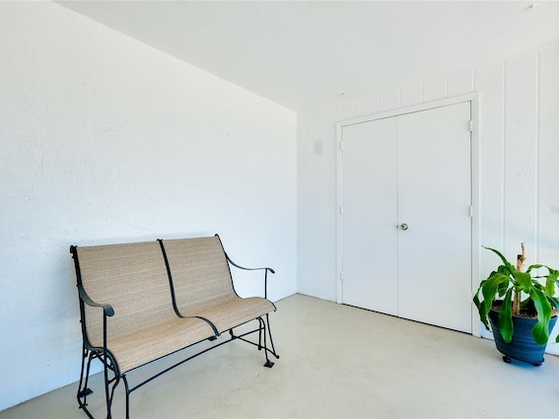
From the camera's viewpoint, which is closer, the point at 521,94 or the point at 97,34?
the point at 97,34

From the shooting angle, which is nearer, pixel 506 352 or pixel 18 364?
pixel 18 364

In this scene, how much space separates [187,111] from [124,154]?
0.74m

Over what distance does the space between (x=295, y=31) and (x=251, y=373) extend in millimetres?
2543

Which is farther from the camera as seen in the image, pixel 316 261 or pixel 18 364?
pixel 316 261

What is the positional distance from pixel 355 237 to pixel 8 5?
138 inches

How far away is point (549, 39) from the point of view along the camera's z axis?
7.78 feet

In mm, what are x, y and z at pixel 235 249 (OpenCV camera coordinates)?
(-491, 443, 3177)

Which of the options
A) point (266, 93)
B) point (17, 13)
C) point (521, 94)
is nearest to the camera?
point (17, 13)

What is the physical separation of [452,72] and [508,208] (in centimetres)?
138

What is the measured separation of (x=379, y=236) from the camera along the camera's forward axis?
11.0 feet

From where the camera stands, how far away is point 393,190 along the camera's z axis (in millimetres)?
3229

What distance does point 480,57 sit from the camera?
263cm

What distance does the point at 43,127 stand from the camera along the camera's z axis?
6.03 ft

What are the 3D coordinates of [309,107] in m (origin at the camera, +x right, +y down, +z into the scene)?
(0.39, -1.35, 3.88)

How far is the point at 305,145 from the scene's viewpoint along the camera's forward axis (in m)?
3.98

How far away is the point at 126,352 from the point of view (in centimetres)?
148

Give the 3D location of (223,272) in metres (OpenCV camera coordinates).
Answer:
(-0.50, 0.56, 2.56)

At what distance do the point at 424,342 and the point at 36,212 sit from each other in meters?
3.16

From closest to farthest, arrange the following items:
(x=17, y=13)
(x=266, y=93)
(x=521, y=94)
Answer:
(x=17, y=13) → (x=521, y=94) → (x=266, y=93)

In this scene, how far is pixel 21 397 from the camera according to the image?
174 cm

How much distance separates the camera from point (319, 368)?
2.17m

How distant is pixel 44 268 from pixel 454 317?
344 cm
